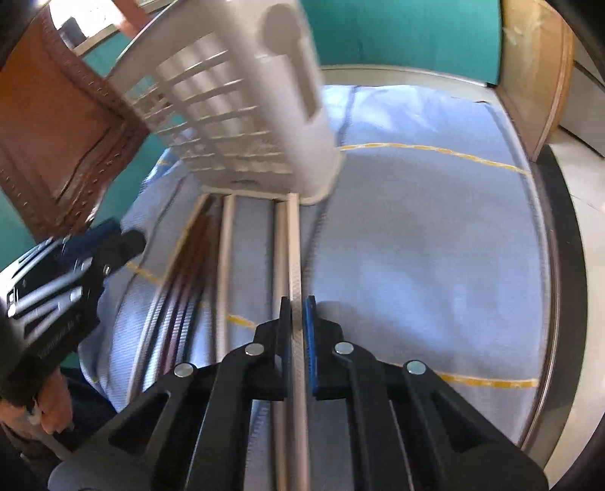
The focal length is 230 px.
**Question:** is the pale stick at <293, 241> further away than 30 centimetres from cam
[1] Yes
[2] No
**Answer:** 2

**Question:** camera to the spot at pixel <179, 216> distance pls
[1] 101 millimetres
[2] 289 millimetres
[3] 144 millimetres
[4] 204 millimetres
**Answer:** 4

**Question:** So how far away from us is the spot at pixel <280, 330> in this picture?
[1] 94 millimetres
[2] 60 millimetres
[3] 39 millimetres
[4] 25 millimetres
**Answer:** 1

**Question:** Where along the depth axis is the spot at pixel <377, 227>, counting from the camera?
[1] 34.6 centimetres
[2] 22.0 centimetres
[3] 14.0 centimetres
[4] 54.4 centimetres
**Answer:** 3

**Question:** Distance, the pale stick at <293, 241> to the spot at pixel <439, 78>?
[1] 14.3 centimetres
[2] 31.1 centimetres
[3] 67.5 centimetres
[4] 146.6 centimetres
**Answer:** 4

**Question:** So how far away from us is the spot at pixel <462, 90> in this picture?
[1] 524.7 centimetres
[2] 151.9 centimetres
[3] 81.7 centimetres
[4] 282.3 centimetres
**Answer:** 3

